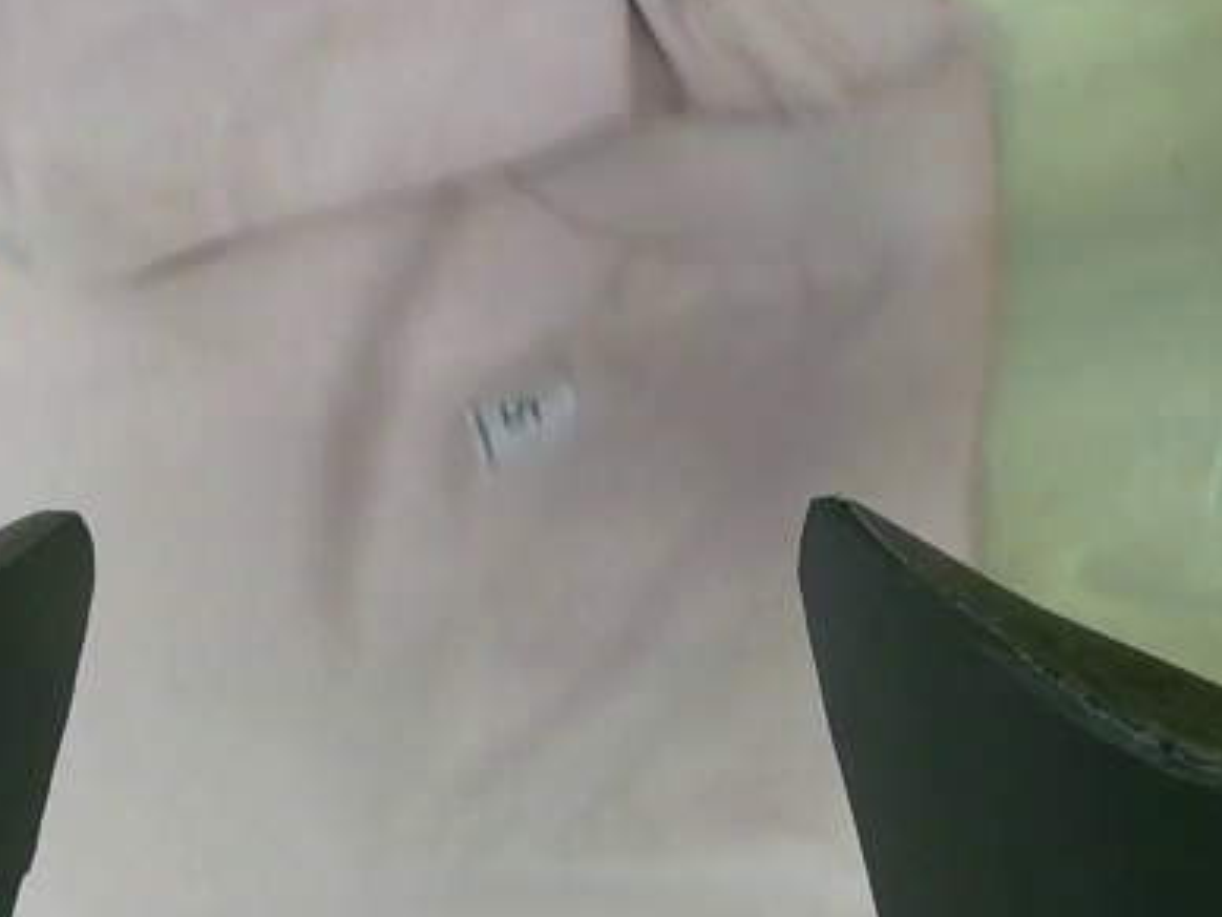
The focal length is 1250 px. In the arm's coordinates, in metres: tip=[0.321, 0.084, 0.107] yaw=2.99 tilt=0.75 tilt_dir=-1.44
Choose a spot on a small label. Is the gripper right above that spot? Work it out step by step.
Small label: at (524, 423)
Where the gripper would land: (571, 407)
Offset right in the image ≈ -0.009 m
Offset up in the image ≈ -0.003 m
Image right, in the arm's axes = (cos(yaw), sin(yaw)) = (cos(2.99), sin(2.99)) = (-0.989, 0.151)
Image up, in the arm's axes = (-sin(yaw), cos(yaw)) = (-0.151, -0.989)
Move = offset right * image right + offset up * image up = -0.009 * (-0.989, 0.151) + (-0.003) * (-0.151, -0.989) = (0.009, 0.002) m
Goal = tip + move = (0.321, 0.084) + (0.009, 0.002) = (0.330, 0.086) m
Distance to move = sqrt(0.009^2 + 0.002^2) = 0.009 m
Lined up (within 0.02 m)? 0.009 < 0.02, so yes
